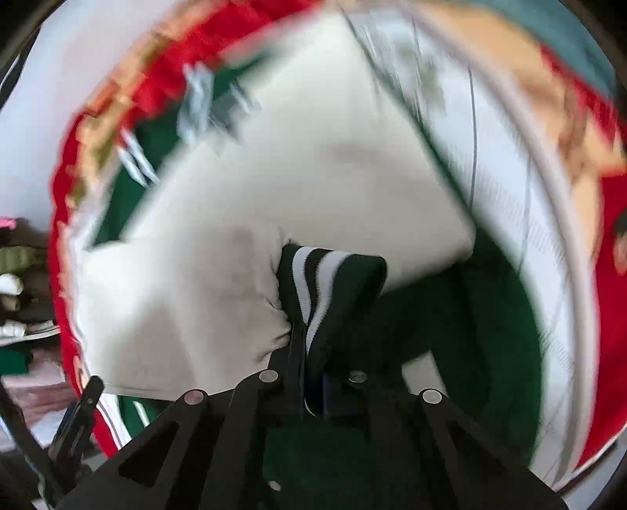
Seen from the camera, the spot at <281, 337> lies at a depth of 0.12 m.
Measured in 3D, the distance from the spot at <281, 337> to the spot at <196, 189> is 0.11 m.
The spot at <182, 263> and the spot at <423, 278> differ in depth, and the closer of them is the spot at <423, 278>.
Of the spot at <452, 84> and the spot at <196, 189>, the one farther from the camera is the spot at <196, 189>.
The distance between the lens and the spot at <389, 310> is 0.11 m.
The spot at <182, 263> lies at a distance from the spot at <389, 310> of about 0.13 m.
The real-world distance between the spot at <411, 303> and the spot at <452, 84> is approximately 0.14 m.
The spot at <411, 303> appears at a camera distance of 0.11 m.
